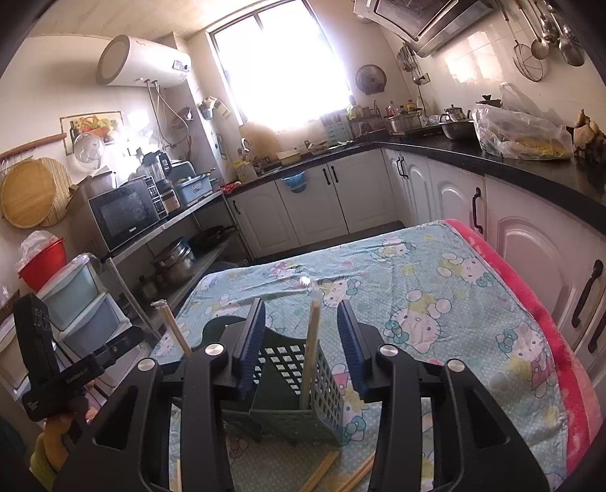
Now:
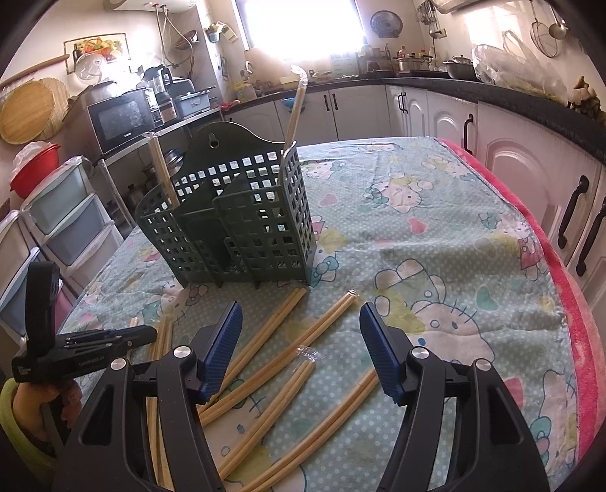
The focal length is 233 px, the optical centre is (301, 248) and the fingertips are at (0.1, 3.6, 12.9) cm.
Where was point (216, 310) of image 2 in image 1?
[261, 466]
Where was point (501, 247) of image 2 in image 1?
[514, 378]
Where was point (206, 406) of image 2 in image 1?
out of view
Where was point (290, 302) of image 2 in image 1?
[326, 463]
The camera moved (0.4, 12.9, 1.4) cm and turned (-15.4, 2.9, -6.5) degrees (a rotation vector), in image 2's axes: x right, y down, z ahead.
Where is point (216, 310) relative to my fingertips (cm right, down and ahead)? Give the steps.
Same point in image 1: (261, 466)
Lens distortion: too large to triangulate
Depth ≈ 22.5 cm
Right of the camera ≈ -8.8 cm
Down from the camera ≈ 6.4 cm
From the fingertips = (right, down, depth) - fingertips = (-8.8, 6.4, 22.5) - (0.1, 3.6, 12.9) = (-8.9, 2.8, 9.6) cm
Between the fingers? no
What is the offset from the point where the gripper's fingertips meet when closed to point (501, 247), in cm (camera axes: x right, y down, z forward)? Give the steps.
Same point in image 1: (514, 378)
Lens distortion: too large to triangulate
Depth ≈ 18.3 cm
Right of the camera ≈ 21.8 cm
Down from the camera ≈ -0.1 cm
From the fingertips = (right, down, depth) - fingertips = (21.8, -0.1, 18.3) - (0.1, 3.6, 12.9) = (21.7, -3.7, 5.4) cm
Between the fingers? no
